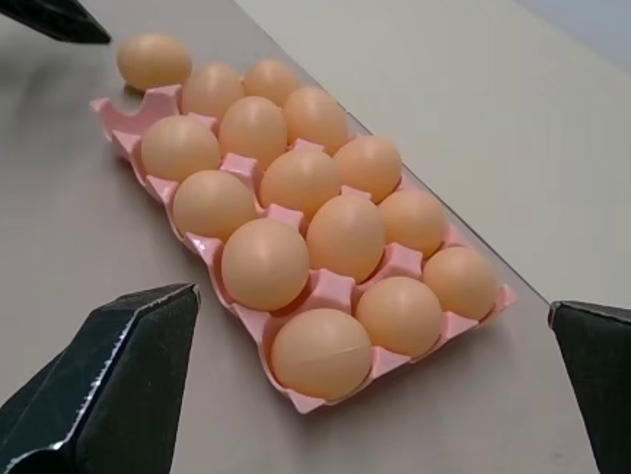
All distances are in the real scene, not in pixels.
d(pixel column 226, row 34, pixel column 8, row 314) - 33.4 cm
less depth (pixel column 226, row 34 vs pixel column 410, row 286) - pixel column 410, row 286
depth of pixel column 8, row 314 - 26.3 cm
lens-to-pixel column 260, row 337 distance - 24.2 cm
